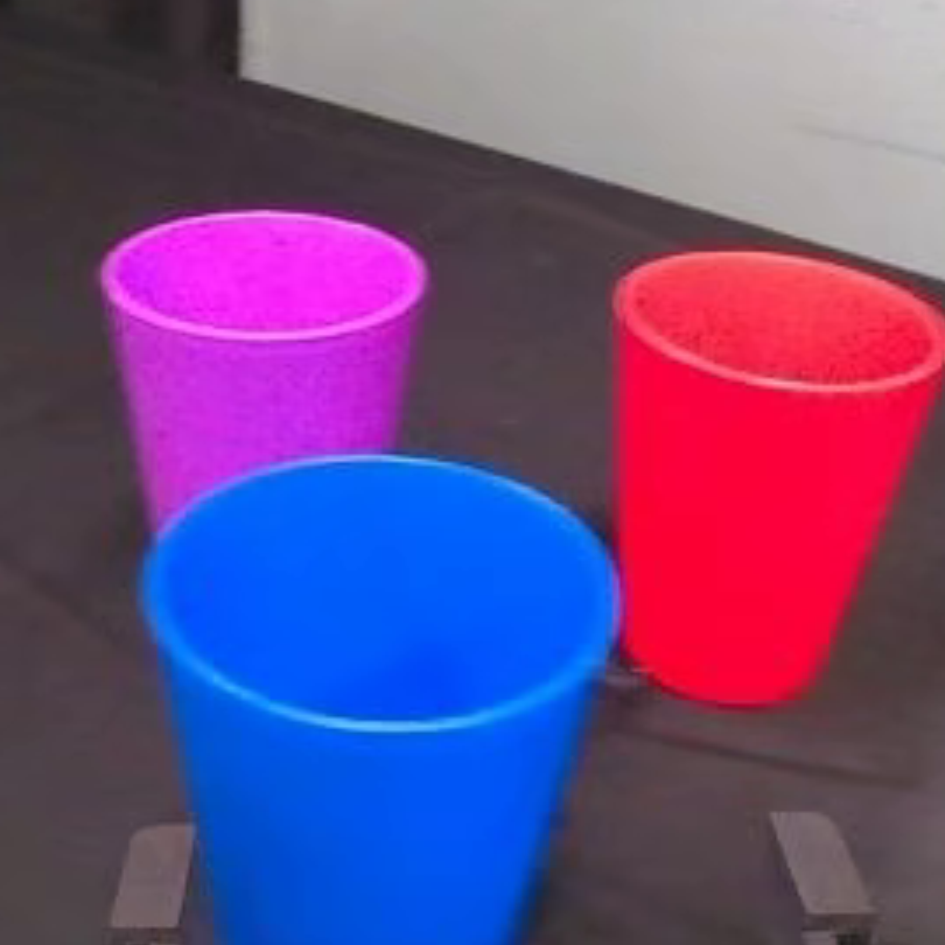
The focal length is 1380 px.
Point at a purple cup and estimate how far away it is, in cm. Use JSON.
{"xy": [264, 358], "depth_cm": 25.3}
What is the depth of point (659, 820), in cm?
26.4
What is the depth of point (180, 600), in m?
0.193
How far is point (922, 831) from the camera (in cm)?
26.5
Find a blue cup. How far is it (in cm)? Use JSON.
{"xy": [383, 757], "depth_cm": 16.1}
